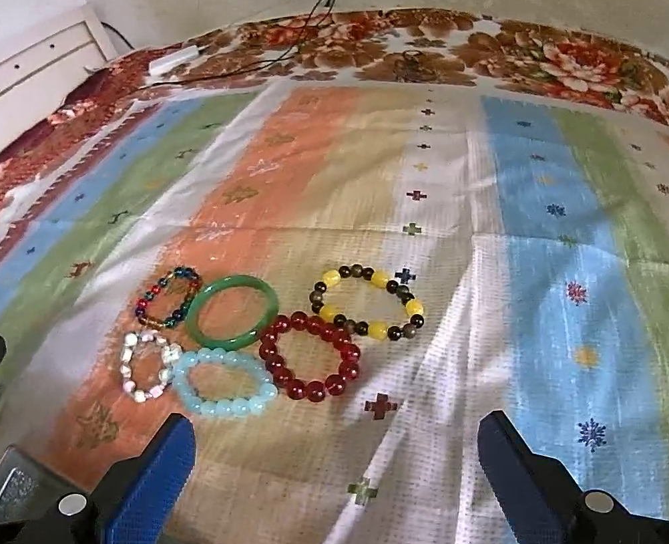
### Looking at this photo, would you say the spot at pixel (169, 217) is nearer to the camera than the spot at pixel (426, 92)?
yes

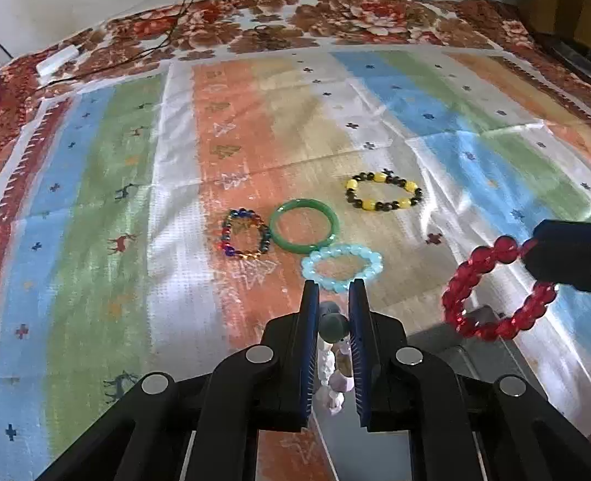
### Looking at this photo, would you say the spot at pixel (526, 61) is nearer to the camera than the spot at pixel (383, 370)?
no

